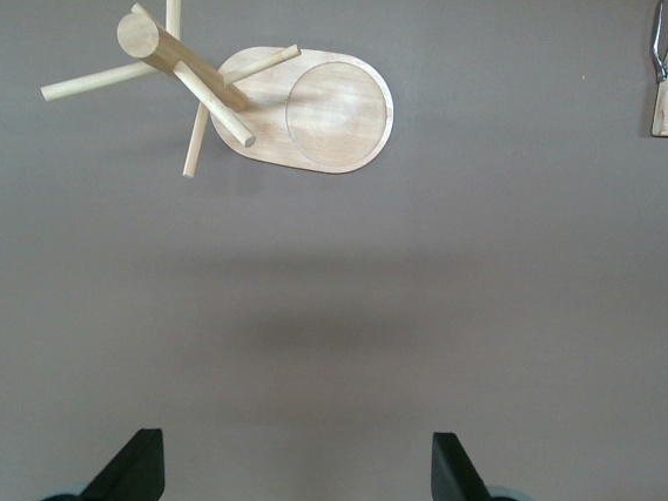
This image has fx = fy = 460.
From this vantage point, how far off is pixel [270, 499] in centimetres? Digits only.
65.2

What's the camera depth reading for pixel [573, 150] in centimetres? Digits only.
55.4

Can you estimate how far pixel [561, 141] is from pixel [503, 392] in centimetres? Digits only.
33.5

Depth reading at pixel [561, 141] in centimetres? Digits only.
55.1

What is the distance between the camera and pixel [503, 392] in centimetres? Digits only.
61.8

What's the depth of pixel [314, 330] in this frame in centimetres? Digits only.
59.9

